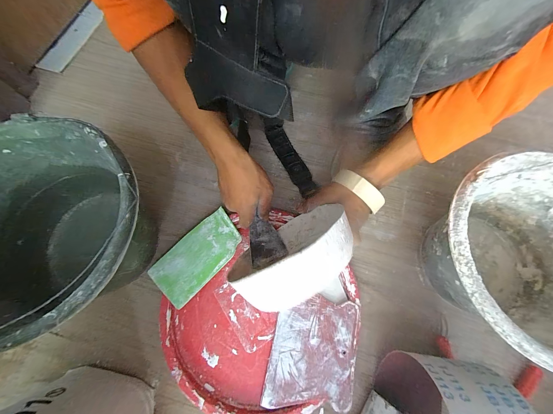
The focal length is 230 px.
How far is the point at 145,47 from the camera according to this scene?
0.266 meters

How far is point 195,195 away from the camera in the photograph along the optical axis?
1.406 feet

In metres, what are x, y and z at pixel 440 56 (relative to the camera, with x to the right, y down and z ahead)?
(0.124, -0.114, 0.177)

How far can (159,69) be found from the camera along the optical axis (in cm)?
27.9

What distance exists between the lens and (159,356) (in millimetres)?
357

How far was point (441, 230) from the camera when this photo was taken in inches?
13.23

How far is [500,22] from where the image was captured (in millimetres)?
137

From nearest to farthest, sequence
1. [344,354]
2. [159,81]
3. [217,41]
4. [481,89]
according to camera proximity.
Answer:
[217,41]
[481,89]
[159,81]
[344,354]

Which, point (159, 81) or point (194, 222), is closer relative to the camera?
point (159, 81)

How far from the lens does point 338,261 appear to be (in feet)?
0.809

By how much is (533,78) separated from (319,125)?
299 mm

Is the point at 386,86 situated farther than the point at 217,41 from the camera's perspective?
Yes

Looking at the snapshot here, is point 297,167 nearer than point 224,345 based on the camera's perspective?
No

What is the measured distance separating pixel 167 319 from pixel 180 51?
36.2 cm

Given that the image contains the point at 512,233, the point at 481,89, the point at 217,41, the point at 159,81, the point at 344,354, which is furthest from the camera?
the point at 512,233

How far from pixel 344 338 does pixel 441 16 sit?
366 millimetres

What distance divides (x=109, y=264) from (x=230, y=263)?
0.183 m

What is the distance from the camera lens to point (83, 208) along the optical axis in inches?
14.86

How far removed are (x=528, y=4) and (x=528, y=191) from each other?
0.320 meters

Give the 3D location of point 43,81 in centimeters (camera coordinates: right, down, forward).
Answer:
(-51.8, -27.9, 52.0)

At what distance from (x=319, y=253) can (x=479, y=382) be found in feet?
0.768

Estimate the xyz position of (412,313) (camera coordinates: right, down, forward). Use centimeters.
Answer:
(21.7, 17.1, 37.4)

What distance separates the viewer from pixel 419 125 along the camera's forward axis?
0.922 ft
